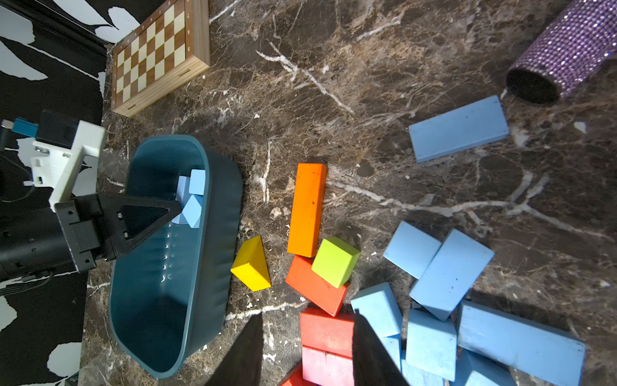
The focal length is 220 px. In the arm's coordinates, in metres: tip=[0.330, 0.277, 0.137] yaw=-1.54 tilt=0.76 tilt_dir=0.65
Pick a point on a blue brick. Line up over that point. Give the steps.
Blue brick: at (530, 346)
Going straight down, the gripper lands at: (370, 272)
Gap right in the image: about 0.103 m
Gap up in the image: about -0.032 m
Image right, in the arm's axes = (cos(yaw), sin(yaw)) = (cos(-1.54), sin(-1.54)) = (0.031, -1.000)
Image up, in the arm's axes = (-sin(yaw), cos(yaw)) = (1.000, 0.031)
Move = gap right * image right + gap up * image up = 0.103 * (0.031, -1.000) + (-0.032) * (1.000, 0.031) = (-0.029, -0.104) m
Goal = tip + move = (0.330, 0.277) + (-0.029, -0.104) = (0.301, 0.173) m
Distance to move = sqrt((-0.029)^2 + (-0.104)^2) = 0.108 m
Already lined up (within 0.02 m)? 0.108 >= 0.02, so no
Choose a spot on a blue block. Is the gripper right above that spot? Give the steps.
Blue block: at (474, 125)
Going straight down, the gripper lands at: (370, 272)
Gap right in the image: about 0.084 m
Gap up in the image: about 0.111 m
Image right, in the arm's axes = (cos(yaw), sin(yaw)) = (cos(-1.54), sin(-1.54)) = (0.031, -1.000)
Image up, in the arm's axes = (-sin(yaw), cos(yaw)) = (1.000, 0.031)
Move = gap right * image right + gap up * image up = 0.084 * (0.031, -1.000) + 0.111 * (1.000, 0.031) = (0.114, -0.081) m
Goal = tip + move = (0.330, 0.277) + (0.114, -0.081) = (0.444, 0.196) m
Distance to move = sqrt(0.114^2 + (-0.081)^2) = 0.140 m
Lined up (within 0.02 m)? 0.140 >= 0.02, so no
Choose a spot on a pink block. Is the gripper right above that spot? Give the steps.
Pink block: at (326, 369)
Going straight down, the gripper lands at: (370, 272)
Gap right in the image: about -0.039 m
Gap up in the image: about -0.081 m
Image right, in the arm's axes = (cos(yaw), sin(yaw)) = (cos(-1.54), sin(-1.54)) = (0.031, -1.000)
Image up, in the arm's axes = (-sin(yaw), cos(yaw)) = (1.000, 0.031)
Move = gap right * image right + gap up * image up = -0.039 * (0.031, -1.000) + (-0.081) * (1.000, 0.031) = (-0.082, 0.036) m
Goal = tip + move = (0.330, 0.277) + (-0.082, 0.036) = (0.248, 0.313) m
Distance to move = sqrt((-0.082)^2 + 0.036^2) = 0.090 m
Lined up (within 0.02 m)? 0.090 >= 0.02, so no
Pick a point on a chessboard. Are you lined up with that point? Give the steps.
Chessboard: at (161, 55)
Going straight down, the gripper lands at: (370, 272)
Gap right in the image: about -0.305 m
Gap up in the image: about 0.291 m
Image right, in the arm's axes = (cos(yaw), sin(yaw)) = (cos(-1.54), sin(-1.54)) = (0.031, -1.000)
Image up, in the arm's axes = (-sin(yaw), cos(yaw)) = (1.000, 0.031)
Move = gap right * image right + gap up * image up = -0.305 * (0.031, -1.000) + 0.291 * (1.000, 0.031) = (0.282, 0.314) m
Goal = tip + move = (0.330, 0.277) + (0.282, 0.314) = (0.612, 0.591) m
Distance to move = sqrt(0.282^2 + 0.314^2) = 0.422 m
Lined up (within 0.02 m)? 0.422 >= 0.02, so no
